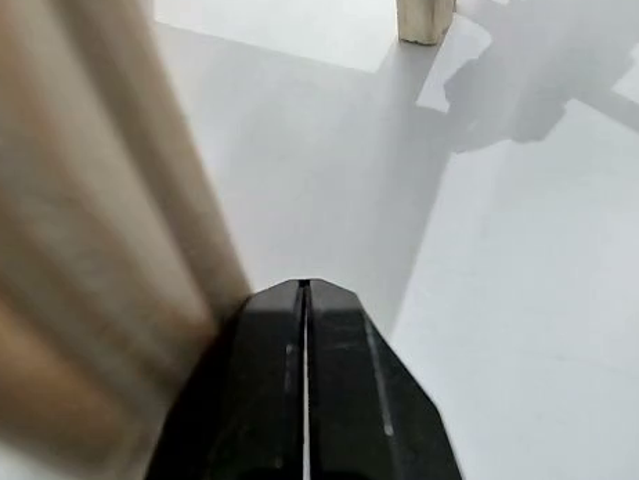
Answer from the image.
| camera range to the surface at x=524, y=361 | 12 cm |
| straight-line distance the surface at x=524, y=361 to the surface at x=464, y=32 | 15 cm |
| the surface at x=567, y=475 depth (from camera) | 11 cm |
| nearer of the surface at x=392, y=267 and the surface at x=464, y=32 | The surface at x=392, y=267 |
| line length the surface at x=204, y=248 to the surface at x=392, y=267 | 8 cm |
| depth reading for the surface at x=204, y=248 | 7 cm |
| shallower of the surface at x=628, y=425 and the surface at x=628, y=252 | The surface at x=628, y=425 |
